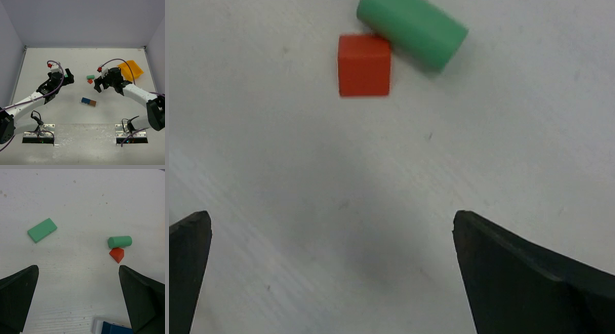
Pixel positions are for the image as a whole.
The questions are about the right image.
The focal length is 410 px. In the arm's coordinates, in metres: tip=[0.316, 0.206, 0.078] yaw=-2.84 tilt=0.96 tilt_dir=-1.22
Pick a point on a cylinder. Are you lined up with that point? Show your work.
Cylinder: at (412, 22)
Going straight down, the gripper lands at: (346, 205)
Error right in the picture ≈ 0.037 m
Error up in the picture ≈ 0.098 m
Picture right, in the arm's axes = (cos(yaw), sin(yaw)) = (cos(-2.84), sin(-2.84)) = (-0.955, -0.297)
Picture up, in the arm's axes = (-sin(yaw), cos(yaw)) = (0.297, -0.955)
Move = error right × picture right + error up × picture up = 0.037 × (-0.955, -0.297) + 0.098 × (0.297, -0.955) = (-0.006, -0.105) m
Target = tip + move = (0.316, 0.206) + (-0.006, -0.105) = (0.310, 0.101) m
Length of the move = √((-0.006)² + (-0.105)²) = 0.105 m
Lined up (within 0.02 m)? 0.105 ≥ 0.02, so no
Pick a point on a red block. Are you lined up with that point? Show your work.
Red block: at (365, 65)
Going straight down, the gripper lands at: (346, 205)
Error right in the picture ≈ 0.012 m
Error up in the picture ≈ 0.078 m
Picture right, in the arm's axes = (cos(yaw), sin(yaw)) = (cos(-2.84), sin(-2.84)) = (-0.955, -0.297)
Picture up, in the arm's axes = (-sin(yaw), cos(yaw)) = (0.297, -0.955)
Move = error right × picture right + error up × picture up = 0.012 × (-0.955, -0.297) + 0.078 × (0.297, -0.955) = (0.012, -0.078) m
Target = tip + move = (0.316, 0.206) + (0.012, -0.078) = (0.328, 0.128) m
Length of the move = √(0.012² + (-0.078)²) = 0.079 m
Lined up (within 0.02 m)? 0.079 ≥ 0.02, so no
